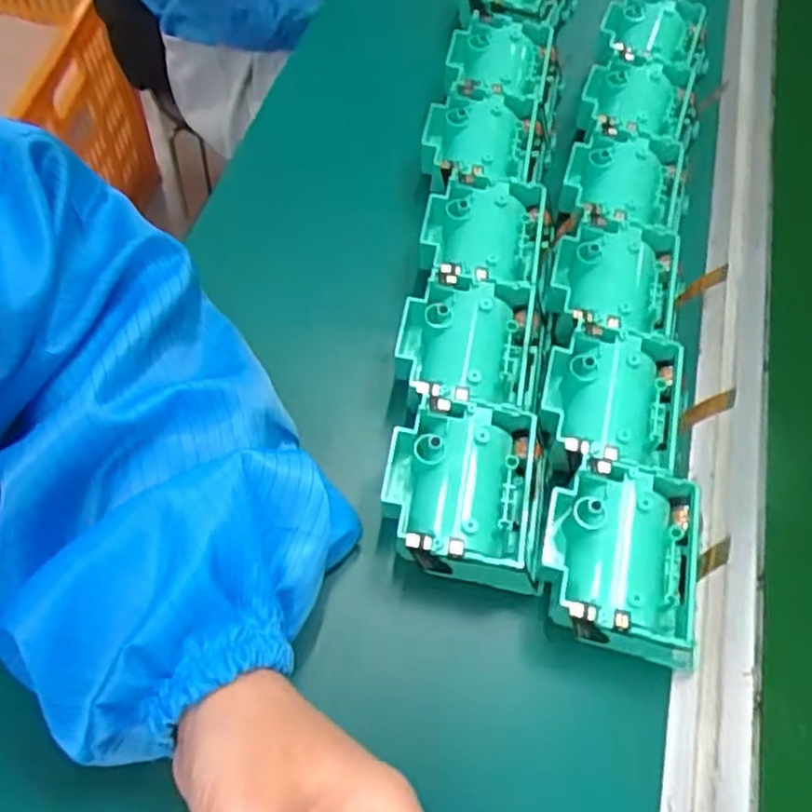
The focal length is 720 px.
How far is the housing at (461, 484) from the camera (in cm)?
33.2
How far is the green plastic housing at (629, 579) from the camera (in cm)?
32.7
